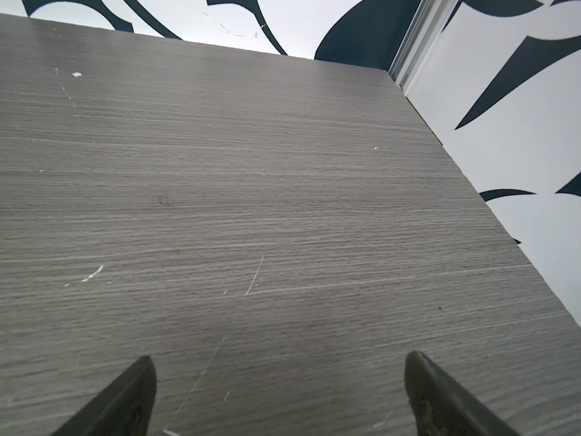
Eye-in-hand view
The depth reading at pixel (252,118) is 274 millimetres.
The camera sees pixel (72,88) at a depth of 242 millimetres.
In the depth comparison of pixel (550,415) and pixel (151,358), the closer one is pixel (151,358).
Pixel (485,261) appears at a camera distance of 228 millimetres.
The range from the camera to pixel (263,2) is 352 millimetres.
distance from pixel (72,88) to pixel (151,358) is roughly 255 millimetres
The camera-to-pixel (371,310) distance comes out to 172 millimetres.
